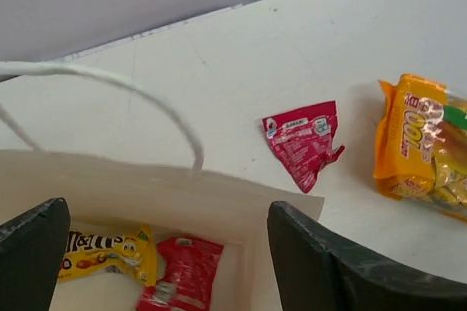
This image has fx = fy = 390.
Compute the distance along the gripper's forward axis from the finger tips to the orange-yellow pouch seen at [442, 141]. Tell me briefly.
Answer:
0.210 m in the pointing direction.
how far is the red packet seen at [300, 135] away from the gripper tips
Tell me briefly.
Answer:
It's 0.360 m.
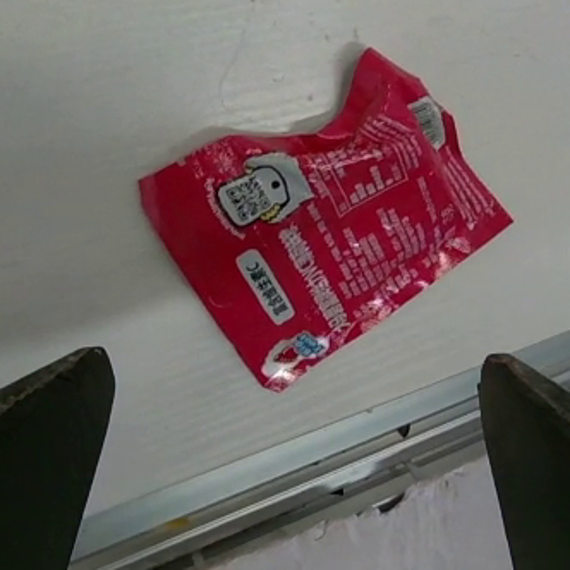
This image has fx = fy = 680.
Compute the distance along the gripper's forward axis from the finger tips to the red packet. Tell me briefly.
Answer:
0.065 m in the pointing direction.
